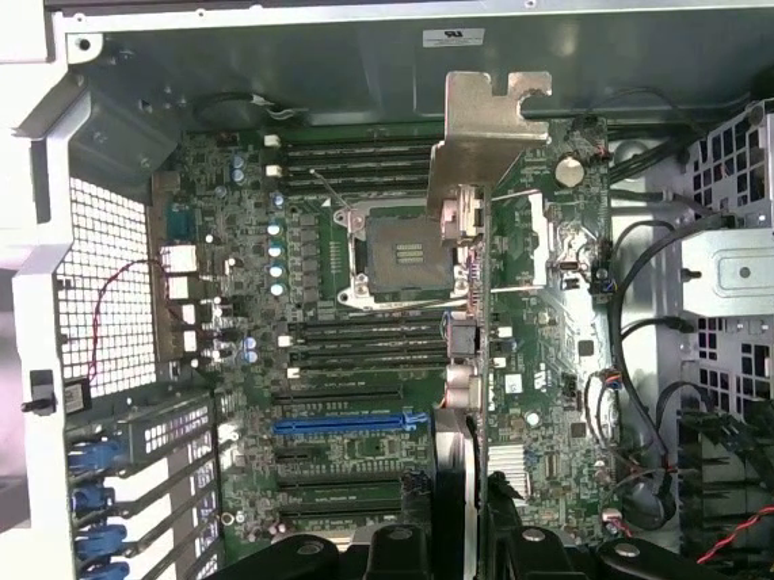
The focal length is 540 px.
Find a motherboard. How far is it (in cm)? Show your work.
Position in the image: (323, 319)
Edge pixels: (179, 348), (604, 323)
Size in the image = √((604 - 179)² + (348 - 323)²) = 426 px
Physical size ≈ 29.2 cm
Distance = focal length × physical size / size in the image = 540 × 29.2 / 426 = 37.0 cm
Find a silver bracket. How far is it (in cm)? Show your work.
Position in the image: (739, 271)
Edge pixels: (757, 229), (760, 313)
Size in the image = √((760 - 757)² + (313 - 229)²) = 84 px
Physical size ≈ 4.7 cm
Distance = focal length × physical size / size in the image = 540 × 4.7 / 84 = 30.2 cm
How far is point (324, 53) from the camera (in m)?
0.257
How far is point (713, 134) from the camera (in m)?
0.352
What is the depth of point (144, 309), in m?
0.324
